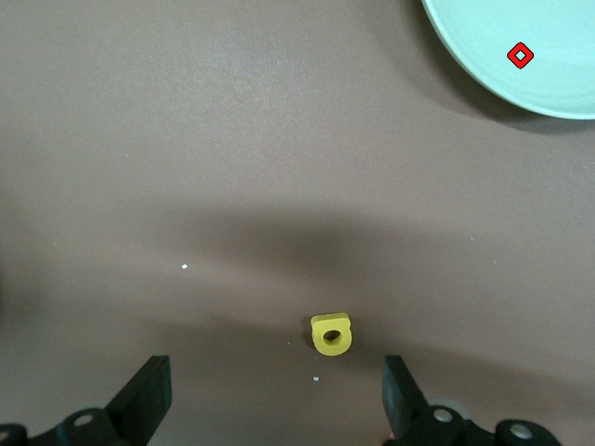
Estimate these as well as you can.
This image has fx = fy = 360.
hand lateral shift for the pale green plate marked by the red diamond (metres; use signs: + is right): 0.13
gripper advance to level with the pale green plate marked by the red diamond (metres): 0.05
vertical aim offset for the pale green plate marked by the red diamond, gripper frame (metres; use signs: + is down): -0.15
